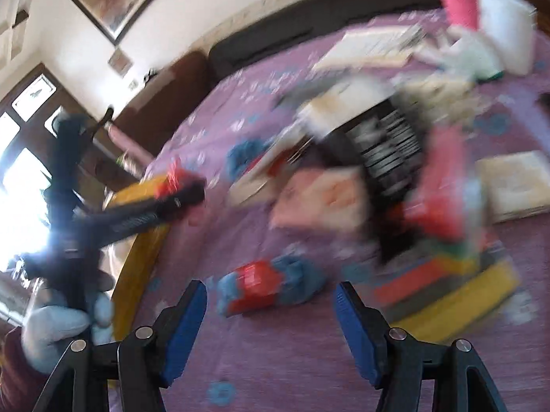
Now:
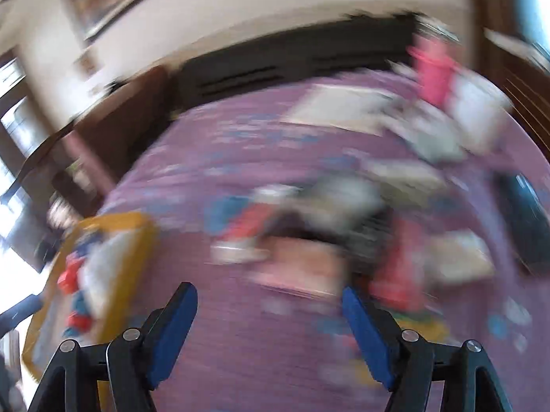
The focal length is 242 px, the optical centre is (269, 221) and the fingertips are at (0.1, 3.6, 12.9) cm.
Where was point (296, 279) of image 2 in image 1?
[316, 216]
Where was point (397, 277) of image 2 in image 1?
[433, 199]
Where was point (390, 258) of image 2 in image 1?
[423, 176]
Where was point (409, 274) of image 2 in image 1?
[448, 195]
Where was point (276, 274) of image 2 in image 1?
[295, 212]
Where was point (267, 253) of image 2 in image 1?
[287, 190]
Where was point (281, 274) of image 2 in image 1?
[300, 211]
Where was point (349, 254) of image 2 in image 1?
[372, 177]
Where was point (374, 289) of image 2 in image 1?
[407, 216]
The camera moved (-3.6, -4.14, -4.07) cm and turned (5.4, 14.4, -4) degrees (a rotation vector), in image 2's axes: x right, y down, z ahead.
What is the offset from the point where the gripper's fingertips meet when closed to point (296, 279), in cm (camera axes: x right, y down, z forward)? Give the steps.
Match in image 1: (316, 216)
Lens distortion: small
Without the rotation = (316, 216) rotated by (-5.4, -14.4, 4) degrees = (254, 240)
Parallax in x = 254 - 296 = -42 px
Pixels from centre = 254 - 269 = -15 px
Depth = (focal length * move right - pixels from centre * move ahead) / parallax = (242 * (-3.6) - (-15) * (-4.07)) / (-42) = (-871.2 - 61.05) / (-42) = -932.25 / (-42) = 22.2 cm
Right of the camera: about 2.5 cm
Down from the camera: about 5.5 cm
Offset = (right, down, depth) - fingertips = (2.5, 5.5, 22.2) - (0.1, 3.6, 12.9) = (2.4, 1.9, 9.3) cm
If I closed now, would that point be between the fingertips? no
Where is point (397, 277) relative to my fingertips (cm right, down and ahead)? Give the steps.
Match in image 1: (433, 199)
Lens distortion: too large to triangulate
Estimated depth: about 14.9 cm
Right of the camera: about 8.9 cm
Down from the camera: about 3.9 cm
Offset = (right, down, depth) - fingertips = (8.9, 3.9, 14.9) - (0.1, 3.6, 12.9) = (8.8, 0.3, 2.0) cm
If I closed now, would that point be between the fingertips? no
